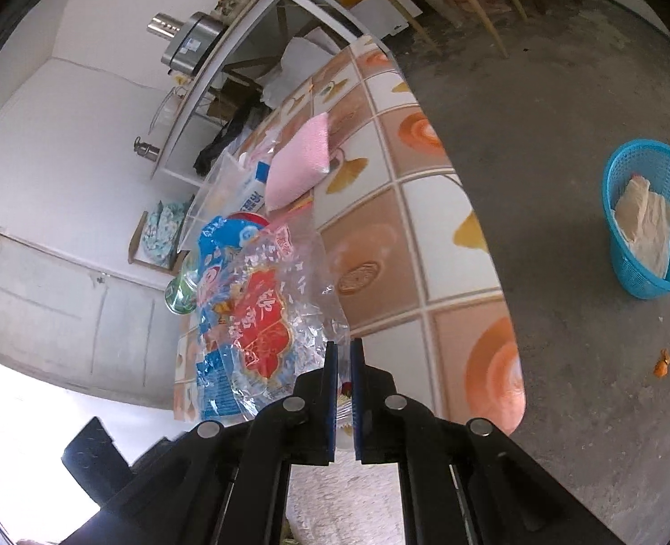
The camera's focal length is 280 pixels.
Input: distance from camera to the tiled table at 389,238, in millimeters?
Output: about 174 mm
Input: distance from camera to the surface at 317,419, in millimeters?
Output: about 75 mm
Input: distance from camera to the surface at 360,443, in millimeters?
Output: about 67 mm
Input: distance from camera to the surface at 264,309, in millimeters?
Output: about 179 mm
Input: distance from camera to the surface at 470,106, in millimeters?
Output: about 718 mm
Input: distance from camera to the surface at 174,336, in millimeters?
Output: about 1711 mm
